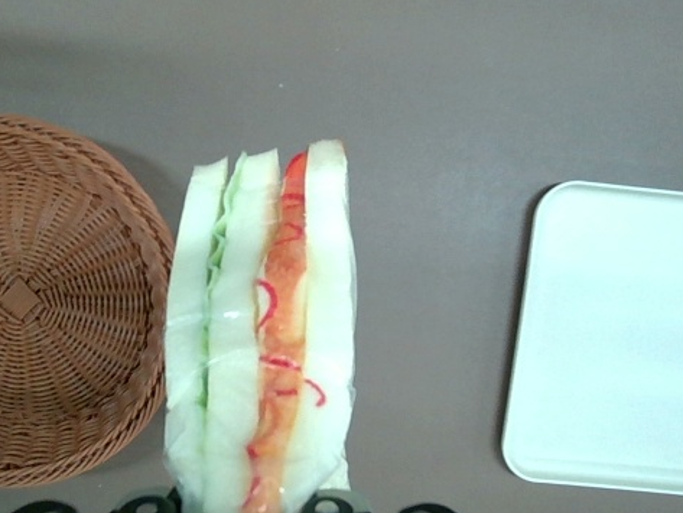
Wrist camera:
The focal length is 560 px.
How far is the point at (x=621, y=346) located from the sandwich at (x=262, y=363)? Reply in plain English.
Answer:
roughly 46.9 centimeters
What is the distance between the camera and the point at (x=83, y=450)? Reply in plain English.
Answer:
The point at (x=83, y=450) sits about 42.7 centimeters away.
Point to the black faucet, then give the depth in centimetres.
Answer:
I'd need a view that shows the black faucet, and this one doesn't.
